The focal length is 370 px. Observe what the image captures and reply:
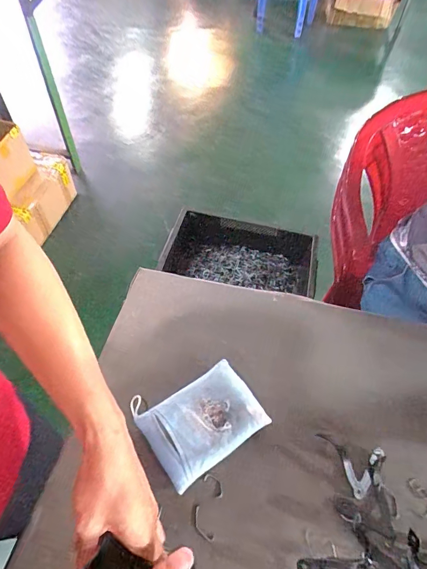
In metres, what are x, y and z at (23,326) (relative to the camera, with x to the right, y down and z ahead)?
(-0.161, 0.035, 0.317)

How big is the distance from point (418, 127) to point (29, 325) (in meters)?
1.156

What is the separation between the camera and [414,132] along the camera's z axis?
1.075 metres

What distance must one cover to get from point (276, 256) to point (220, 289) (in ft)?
1.019

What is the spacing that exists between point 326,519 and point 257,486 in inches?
3.81

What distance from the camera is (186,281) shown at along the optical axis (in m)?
0.720

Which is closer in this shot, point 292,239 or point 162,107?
point 292,239

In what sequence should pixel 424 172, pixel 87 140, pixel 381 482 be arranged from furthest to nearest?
pixel 87 140, pixel 424 172, pixel 381 482

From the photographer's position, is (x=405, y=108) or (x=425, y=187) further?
(x=425, y=187)

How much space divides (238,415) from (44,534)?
314 millimetres

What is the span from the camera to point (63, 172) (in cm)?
165.1

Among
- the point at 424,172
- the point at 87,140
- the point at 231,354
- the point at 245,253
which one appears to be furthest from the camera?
the point at 87,140

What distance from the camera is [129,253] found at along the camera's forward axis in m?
1.846

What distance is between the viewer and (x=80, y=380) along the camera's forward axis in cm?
30.3

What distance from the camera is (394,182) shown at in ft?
4.074

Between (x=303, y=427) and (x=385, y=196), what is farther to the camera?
(x=385, y=196)

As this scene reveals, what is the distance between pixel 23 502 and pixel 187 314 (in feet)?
1.215

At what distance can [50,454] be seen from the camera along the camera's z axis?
56.3 cm

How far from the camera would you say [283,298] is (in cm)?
72.2

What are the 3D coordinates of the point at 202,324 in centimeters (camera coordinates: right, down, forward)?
(-2.0, 7.1, 66.6)

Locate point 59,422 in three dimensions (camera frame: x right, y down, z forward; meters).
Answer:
(-0.236, 0.213, 0.575)

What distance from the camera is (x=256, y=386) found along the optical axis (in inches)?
22.94

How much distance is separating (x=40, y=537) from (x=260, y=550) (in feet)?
0.989
